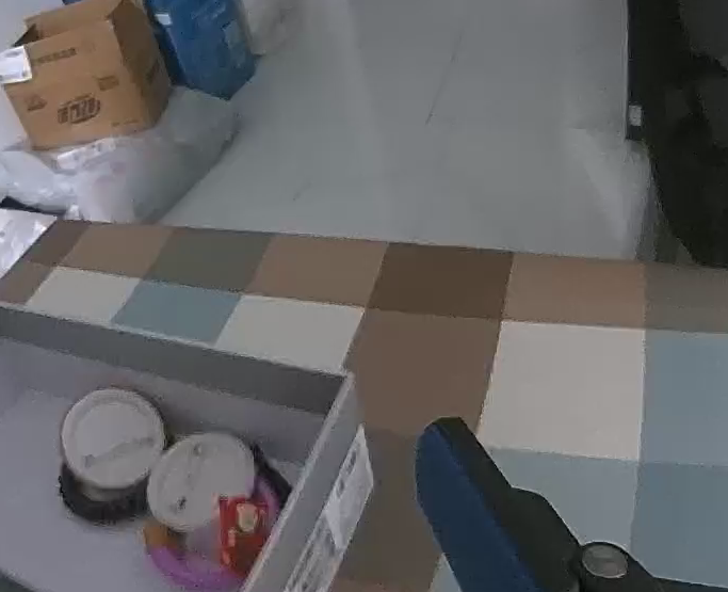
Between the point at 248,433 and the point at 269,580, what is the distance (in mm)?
83

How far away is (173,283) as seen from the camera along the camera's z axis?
33.5 cm

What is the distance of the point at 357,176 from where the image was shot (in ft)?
3.657

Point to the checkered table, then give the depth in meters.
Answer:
[658,389], 0.240 meters

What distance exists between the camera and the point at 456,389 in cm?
26.2

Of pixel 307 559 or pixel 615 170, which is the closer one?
pixel 307 559

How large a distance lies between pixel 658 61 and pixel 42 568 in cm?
49.7

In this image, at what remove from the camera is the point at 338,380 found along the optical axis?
0.644ft

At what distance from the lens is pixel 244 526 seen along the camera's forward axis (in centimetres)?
20.4

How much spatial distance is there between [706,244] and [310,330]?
13.03 inches

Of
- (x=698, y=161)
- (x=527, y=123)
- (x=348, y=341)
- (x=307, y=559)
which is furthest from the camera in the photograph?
(x=527, y=123)

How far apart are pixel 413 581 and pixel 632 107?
971 mm

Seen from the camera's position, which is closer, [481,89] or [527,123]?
[527,123]

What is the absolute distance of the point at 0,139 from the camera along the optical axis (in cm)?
110.4

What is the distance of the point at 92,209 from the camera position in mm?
1039

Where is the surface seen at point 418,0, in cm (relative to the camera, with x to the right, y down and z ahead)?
(17.9, -78.4, 165.8)

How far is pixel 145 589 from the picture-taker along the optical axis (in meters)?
0.210

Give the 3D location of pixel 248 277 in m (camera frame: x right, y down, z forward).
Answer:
(-0.058, -0.009, 0.330)

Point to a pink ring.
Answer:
(189, 565)
